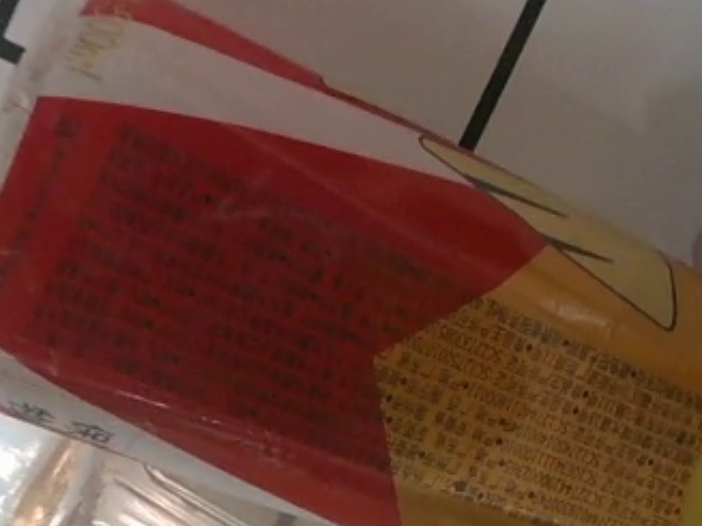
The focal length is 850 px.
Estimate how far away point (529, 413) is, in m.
0.120
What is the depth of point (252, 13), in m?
0.175
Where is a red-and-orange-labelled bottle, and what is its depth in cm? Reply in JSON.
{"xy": [357, 378], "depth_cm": 11.4}
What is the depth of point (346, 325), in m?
0.112
